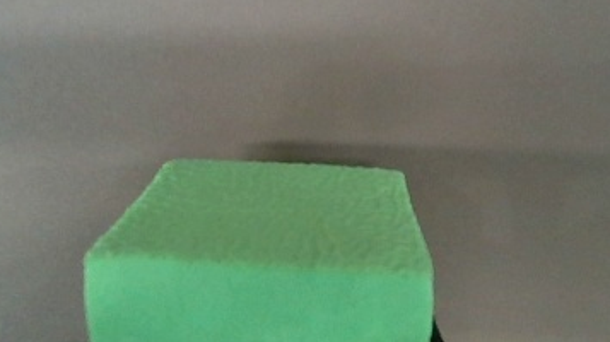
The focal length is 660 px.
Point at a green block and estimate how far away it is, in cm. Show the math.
Location: (260, 293)
Edges: (89, 323), (431, 323)
Apparent span = 431 − 89 = 342 px
Real span ≈ 5.7 cm
Distance from the camera = focal length × real span / apparent span = 660 × 5.7 / 342 = 11.0 cm
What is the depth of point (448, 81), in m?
0.181
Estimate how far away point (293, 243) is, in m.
0.116
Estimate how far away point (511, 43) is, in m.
0.177
